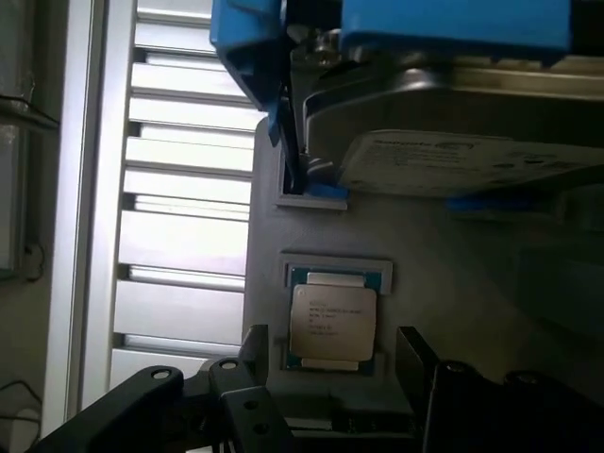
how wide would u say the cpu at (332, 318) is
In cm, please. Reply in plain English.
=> For the cpu at (332, 318), the width is 4.3 centimeters.
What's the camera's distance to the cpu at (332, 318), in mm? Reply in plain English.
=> The camera is separated from the cpu at (332, 318) by 186 millimeters.
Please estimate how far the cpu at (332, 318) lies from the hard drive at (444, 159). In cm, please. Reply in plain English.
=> The direct distance between the cpu at (332, 318) and the hard drive at (444, 159) works out to 11.0 centimeters.
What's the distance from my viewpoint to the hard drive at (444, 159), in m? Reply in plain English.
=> The hard drive at (444, 159) has a depth from the camera of 0.099 meters.
